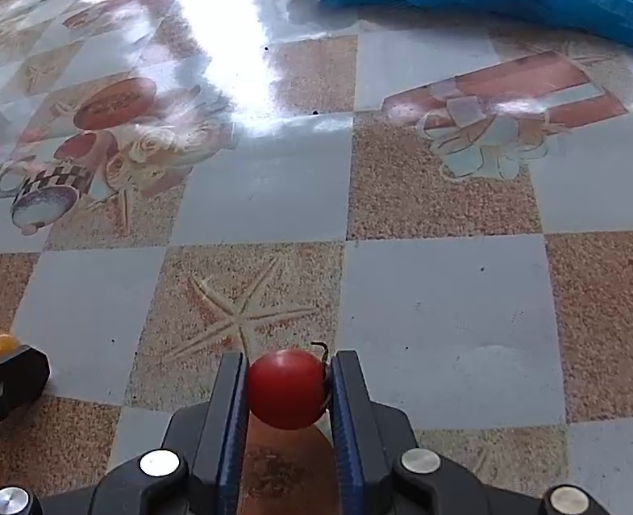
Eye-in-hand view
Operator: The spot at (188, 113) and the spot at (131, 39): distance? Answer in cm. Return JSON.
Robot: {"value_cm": 11.5}
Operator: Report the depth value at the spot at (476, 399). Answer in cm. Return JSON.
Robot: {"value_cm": 12.6}
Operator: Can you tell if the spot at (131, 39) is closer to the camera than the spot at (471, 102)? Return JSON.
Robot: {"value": false}
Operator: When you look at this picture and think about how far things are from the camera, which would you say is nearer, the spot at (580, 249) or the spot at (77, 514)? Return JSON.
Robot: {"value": "spot at (77, 514)"}
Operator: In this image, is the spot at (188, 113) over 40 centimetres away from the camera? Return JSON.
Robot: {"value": false}
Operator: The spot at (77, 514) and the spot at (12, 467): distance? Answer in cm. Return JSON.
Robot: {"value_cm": 9.9}
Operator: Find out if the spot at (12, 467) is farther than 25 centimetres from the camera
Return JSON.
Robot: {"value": false}
